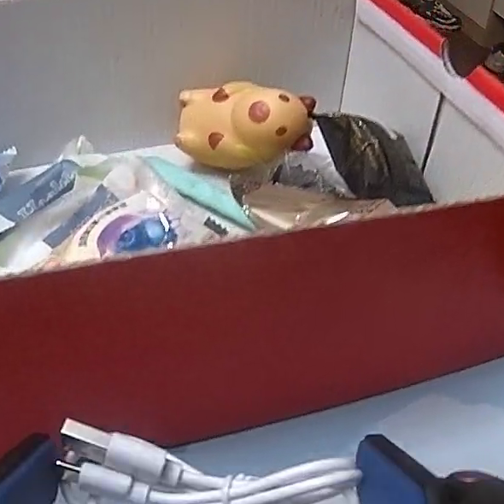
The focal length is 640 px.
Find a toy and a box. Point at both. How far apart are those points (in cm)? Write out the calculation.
Toy: pixel (243, 124), depth ≈ 32.3 cm
Box: pixel (225, 325), depth ≈ 19.2 cm
Gap in the image plane ≈ 9.9 cm
Depth gap = 32.3 − 19.2 = 13.1 cm
Straight-line distance = √(gap in the image plane² + depth gap²) = √(9.9² + 13.1²) = 16.4 cm
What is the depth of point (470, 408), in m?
0.259
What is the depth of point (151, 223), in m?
0.247
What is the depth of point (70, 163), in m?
0.283
